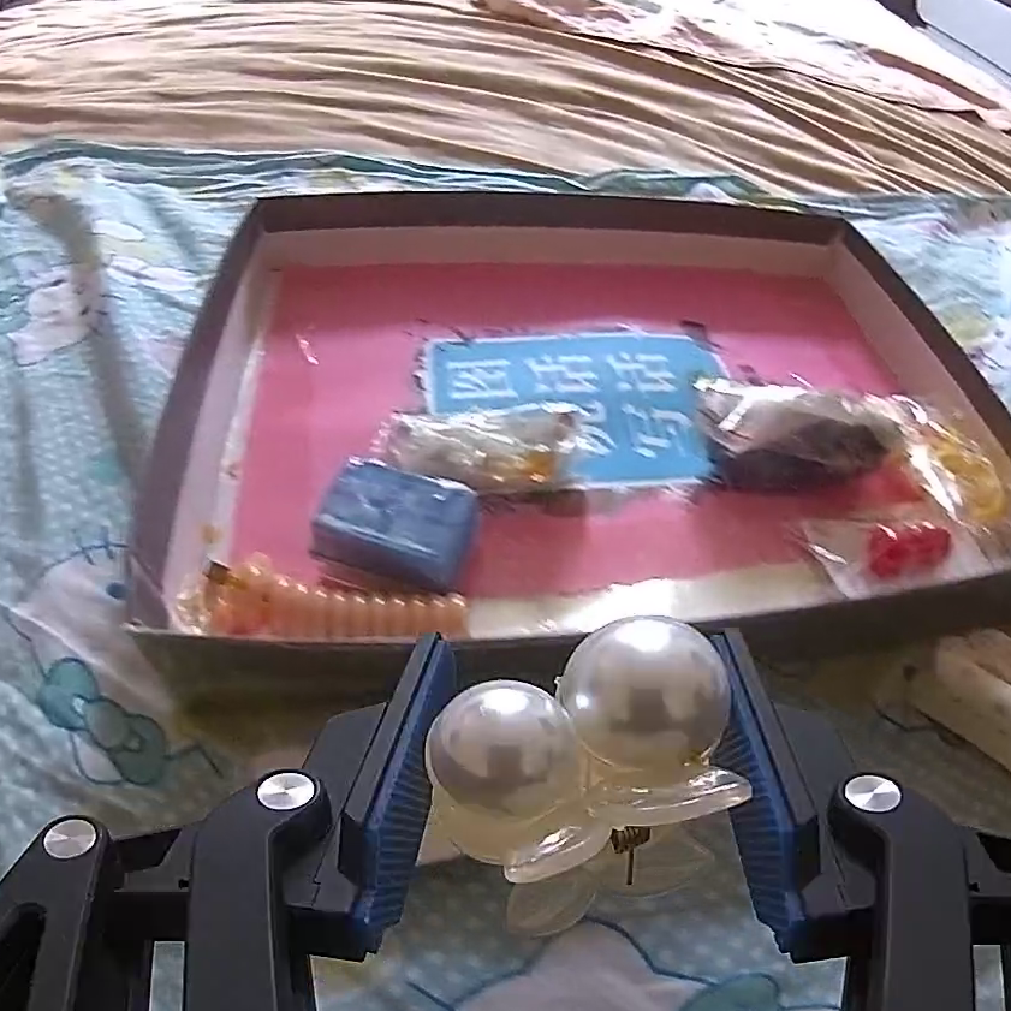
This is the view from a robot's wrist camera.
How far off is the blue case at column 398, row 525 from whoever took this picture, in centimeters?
19.9 centimeters

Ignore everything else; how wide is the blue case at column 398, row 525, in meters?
0.031 meters

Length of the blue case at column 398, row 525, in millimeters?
44 millimeters

